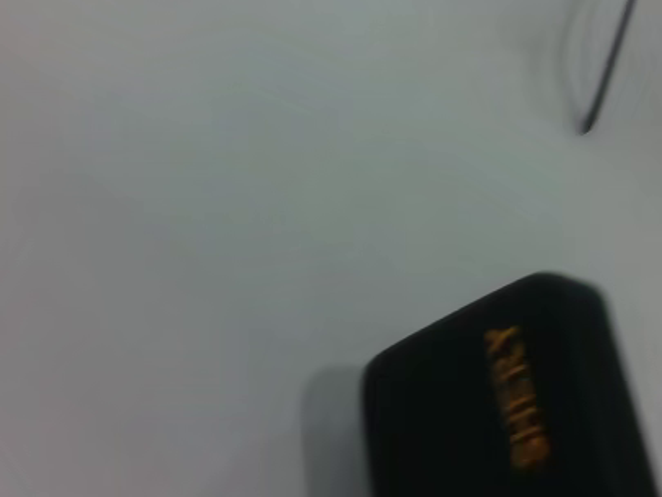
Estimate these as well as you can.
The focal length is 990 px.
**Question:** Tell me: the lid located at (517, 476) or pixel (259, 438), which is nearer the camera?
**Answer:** The lid located at (517, 476)

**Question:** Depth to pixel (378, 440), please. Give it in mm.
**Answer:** 240mm

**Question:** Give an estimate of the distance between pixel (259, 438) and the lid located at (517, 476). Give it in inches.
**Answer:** 3.2in

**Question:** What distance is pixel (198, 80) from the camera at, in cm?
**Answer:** 31.1cm

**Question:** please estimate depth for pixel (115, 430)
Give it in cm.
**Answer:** 25.2cm

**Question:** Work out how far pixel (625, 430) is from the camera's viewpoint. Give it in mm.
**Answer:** 190mm

